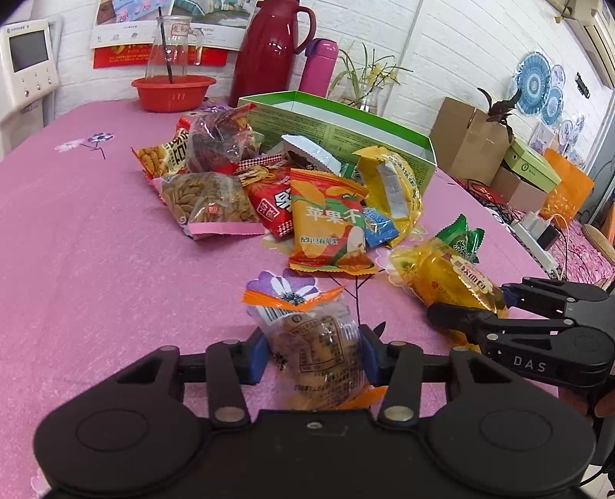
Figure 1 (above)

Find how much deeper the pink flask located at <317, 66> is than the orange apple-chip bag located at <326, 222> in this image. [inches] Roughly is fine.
11

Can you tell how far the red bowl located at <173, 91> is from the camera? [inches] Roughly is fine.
16

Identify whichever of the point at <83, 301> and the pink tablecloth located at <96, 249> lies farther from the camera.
pink tablecloth located at <96, 249>

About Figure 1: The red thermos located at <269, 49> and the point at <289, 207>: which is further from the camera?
red thermos located at <269, 49>

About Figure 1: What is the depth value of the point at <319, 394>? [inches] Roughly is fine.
5

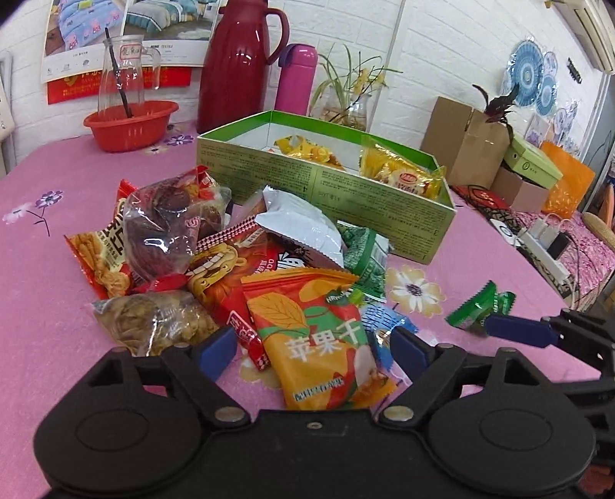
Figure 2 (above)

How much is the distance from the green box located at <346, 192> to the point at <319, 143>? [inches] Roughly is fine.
9

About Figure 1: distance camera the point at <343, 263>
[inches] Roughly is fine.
9

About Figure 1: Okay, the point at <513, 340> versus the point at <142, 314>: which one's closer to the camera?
point at <513, 340>

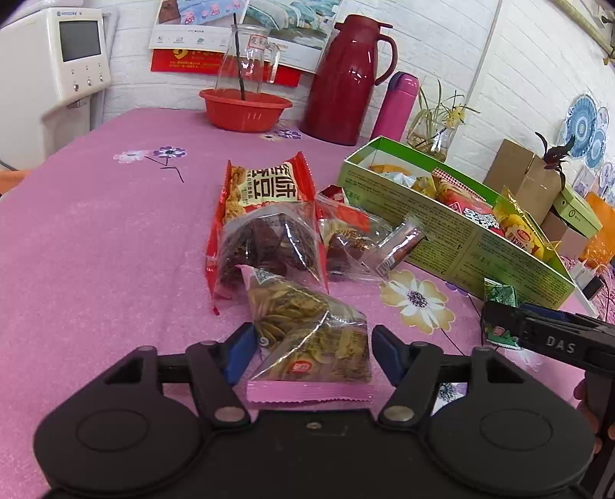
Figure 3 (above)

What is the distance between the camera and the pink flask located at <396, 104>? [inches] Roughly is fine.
20

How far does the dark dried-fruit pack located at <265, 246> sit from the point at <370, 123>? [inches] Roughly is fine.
25

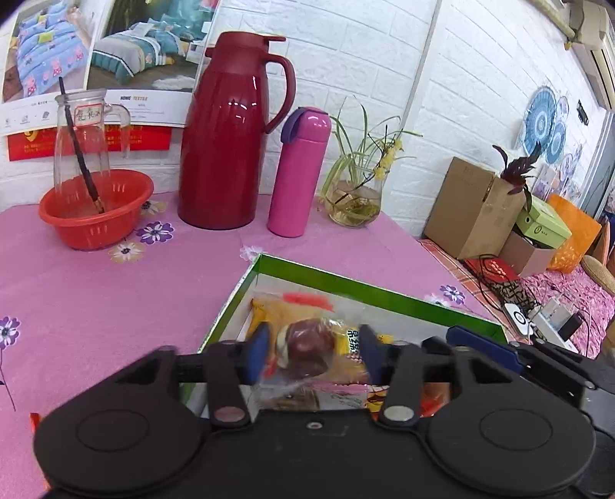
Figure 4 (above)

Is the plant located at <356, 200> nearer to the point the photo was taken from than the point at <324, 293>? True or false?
False

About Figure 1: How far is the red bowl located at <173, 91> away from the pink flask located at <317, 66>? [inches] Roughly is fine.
12

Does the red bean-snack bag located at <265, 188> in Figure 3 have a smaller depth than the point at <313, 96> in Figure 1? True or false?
True

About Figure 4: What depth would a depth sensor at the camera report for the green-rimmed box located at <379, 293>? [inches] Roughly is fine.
11

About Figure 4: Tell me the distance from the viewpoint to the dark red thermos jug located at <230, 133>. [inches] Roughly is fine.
14

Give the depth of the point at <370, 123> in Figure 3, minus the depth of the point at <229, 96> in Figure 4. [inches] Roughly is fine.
13

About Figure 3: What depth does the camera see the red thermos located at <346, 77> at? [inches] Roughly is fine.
19

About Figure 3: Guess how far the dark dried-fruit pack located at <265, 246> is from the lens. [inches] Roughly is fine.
7

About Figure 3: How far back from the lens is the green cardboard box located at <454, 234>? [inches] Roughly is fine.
9

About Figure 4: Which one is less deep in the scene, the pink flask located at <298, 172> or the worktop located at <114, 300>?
worktop

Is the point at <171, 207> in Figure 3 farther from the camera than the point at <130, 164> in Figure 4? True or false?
False

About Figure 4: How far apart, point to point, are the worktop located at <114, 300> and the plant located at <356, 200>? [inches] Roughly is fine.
16

